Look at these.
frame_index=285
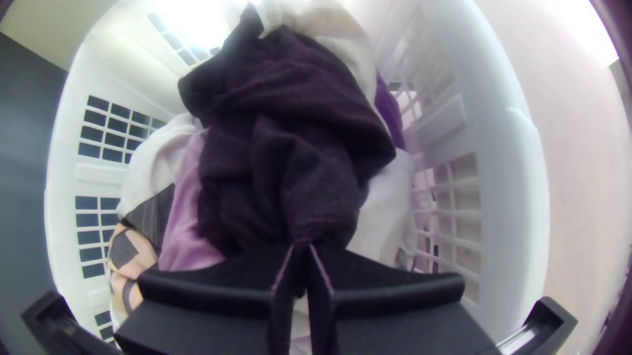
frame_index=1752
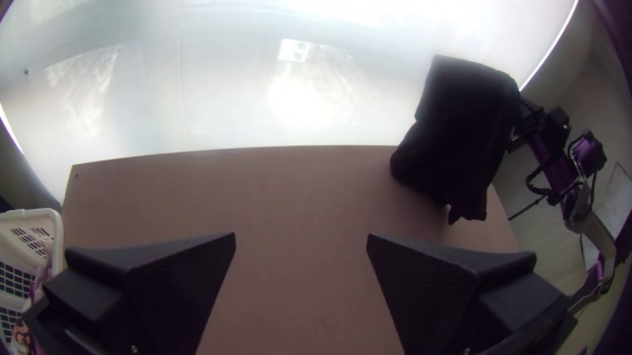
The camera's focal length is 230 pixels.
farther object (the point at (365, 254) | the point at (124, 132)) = point at (124, 132)
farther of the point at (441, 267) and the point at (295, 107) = point at (295, 107)
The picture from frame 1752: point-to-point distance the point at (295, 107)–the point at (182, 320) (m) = 0.527
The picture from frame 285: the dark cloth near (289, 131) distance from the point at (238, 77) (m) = 0.060
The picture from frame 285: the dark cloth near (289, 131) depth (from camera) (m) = 0.124
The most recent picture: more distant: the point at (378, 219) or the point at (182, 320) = point at (378, 219)
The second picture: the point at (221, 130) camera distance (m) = 0.543
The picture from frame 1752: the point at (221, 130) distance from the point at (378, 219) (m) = 0.423
